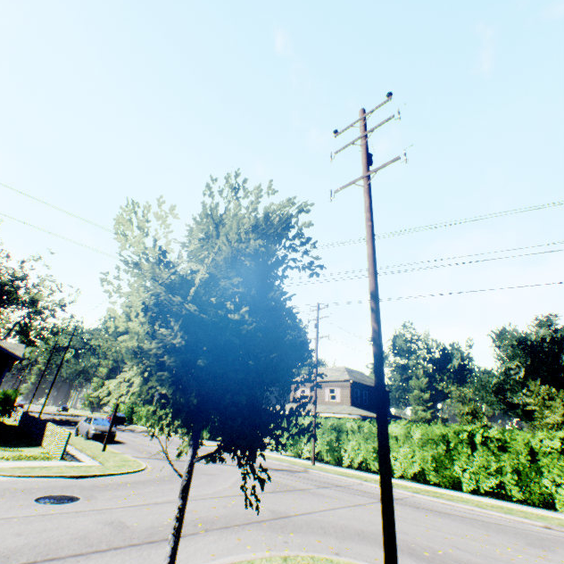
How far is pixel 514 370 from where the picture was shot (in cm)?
4914

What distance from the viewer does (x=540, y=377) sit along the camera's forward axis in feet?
159

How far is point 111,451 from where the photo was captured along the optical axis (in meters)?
17.3

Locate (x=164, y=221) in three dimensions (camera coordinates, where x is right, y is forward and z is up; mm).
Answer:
(-1817, 4398, 924)

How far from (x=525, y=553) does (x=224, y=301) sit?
1053cm

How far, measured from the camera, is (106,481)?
10.8 metres

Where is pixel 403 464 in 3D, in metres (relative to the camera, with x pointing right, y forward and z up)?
(7.35, 17.30, -11.06)

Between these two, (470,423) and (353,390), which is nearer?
(353,390)

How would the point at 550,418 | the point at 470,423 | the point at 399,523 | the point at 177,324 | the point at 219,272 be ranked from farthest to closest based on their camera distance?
the point at 470,423 → the point at 550,418 → the point at 399,523 → the point at 219,272 → the point at 177,324

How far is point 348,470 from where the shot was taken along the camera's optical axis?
1856 cm

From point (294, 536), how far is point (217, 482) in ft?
20.7

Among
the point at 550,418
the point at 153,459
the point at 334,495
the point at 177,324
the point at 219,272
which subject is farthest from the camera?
the point at 550,418

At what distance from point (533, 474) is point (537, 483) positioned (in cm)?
166

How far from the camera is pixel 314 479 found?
49.3ft

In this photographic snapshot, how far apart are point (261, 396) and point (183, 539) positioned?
4.09m

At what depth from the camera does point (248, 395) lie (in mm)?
5102

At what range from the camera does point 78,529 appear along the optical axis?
21.2ft

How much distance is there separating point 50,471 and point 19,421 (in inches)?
1041

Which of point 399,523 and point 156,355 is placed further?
point 399,523

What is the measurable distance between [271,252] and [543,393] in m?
40.6

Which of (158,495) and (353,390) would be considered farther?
(353,390)

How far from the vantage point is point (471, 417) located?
47.9m

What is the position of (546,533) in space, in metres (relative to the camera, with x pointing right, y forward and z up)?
(8.89, 9.65, -8.46)
